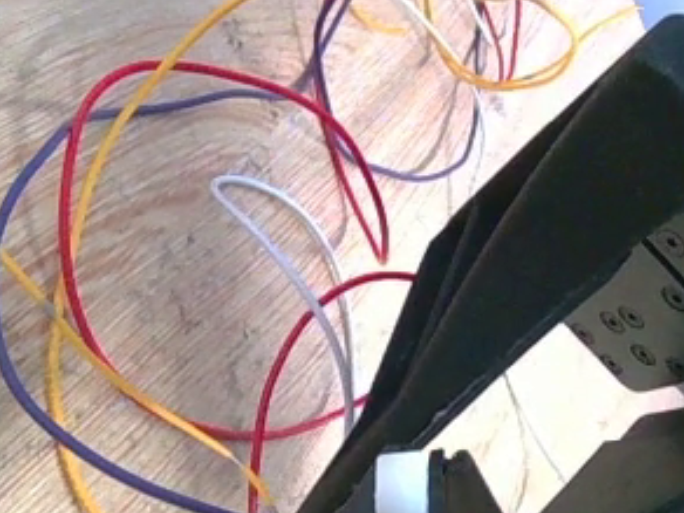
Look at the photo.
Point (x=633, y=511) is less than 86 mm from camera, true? Nope
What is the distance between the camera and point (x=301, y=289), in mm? Its depth is about 241 mm.
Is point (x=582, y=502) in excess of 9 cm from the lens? Yep
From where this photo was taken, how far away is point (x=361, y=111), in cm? It's roughly 29.5 cm from the lens.
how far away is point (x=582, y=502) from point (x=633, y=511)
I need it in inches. Just about 1.0 in.
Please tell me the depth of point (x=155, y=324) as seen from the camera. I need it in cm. 19.8 cm from the camera.
